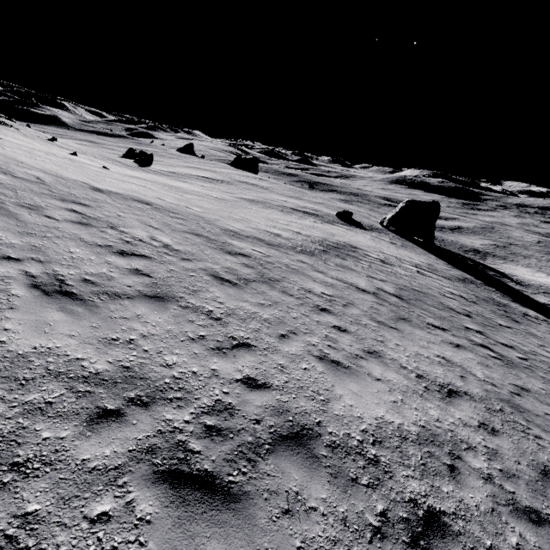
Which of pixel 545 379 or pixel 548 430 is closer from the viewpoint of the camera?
pixel 548 430

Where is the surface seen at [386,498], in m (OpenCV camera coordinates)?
(1.68, 3.36, 4.14)

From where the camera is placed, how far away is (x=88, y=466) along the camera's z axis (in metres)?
3.04

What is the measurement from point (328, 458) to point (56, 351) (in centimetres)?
444

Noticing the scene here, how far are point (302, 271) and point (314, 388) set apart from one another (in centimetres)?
697

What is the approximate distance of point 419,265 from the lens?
83.2 feet

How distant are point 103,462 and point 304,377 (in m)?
3.73

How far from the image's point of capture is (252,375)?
5.31 metres

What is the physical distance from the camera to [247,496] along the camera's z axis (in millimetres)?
3436

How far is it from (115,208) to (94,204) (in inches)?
30.4

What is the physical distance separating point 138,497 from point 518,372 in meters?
13.1

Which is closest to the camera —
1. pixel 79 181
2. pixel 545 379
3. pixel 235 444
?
pixel 235 444

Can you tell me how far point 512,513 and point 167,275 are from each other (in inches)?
336

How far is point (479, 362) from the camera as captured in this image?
9953mm

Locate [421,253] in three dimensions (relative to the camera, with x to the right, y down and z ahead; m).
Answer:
(17.43, -2.51, 32.72)

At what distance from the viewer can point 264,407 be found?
15.5 ft

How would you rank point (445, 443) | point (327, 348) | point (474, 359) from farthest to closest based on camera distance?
point (474, 359), point (327, 348), point (445, 443)

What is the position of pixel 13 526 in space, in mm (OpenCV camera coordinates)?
(-2319, 2228, 2438)

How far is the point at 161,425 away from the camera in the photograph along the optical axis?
12.4ft

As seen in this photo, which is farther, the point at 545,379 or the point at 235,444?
the point at 545,379

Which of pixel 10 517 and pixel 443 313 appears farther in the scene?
pixel 443 313

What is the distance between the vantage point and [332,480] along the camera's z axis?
4.06 m

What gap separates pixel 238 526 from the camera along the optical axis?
123 inches
